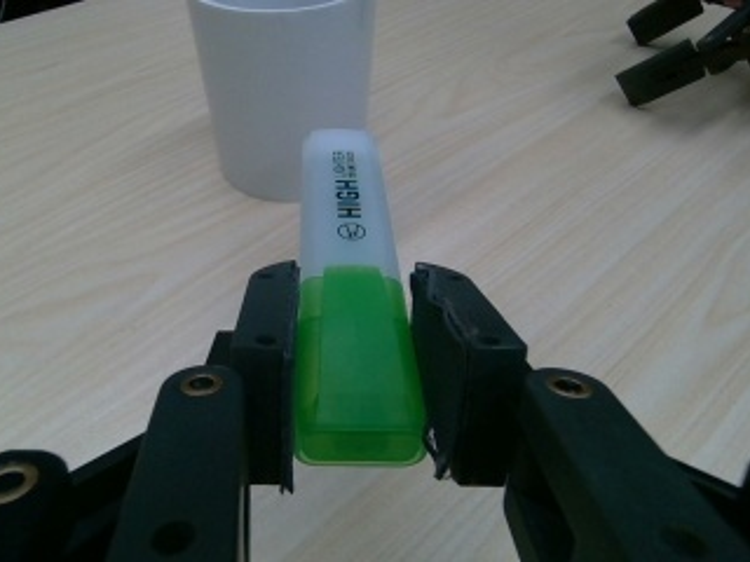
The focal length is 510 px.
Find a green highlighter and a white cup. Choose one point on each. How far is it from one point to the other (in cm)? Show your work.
Green highlighter: pixel (357, 385), depth ≈ 8.7 cm
White cup: pixel (284, 50), depth ≈ 20.6 cm
Difference across the image ≈ 11.3 cm
Depth difference = 20.6 - 8.7 = 11.9 cm
Distance = √(difference across the image² + depth difference²) = √(11.3² + 11.9²) = 16.4 cm
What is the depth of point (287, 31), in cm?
20.0
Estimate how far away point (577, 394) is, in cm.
7.1
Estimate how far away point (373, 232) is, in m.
0.13
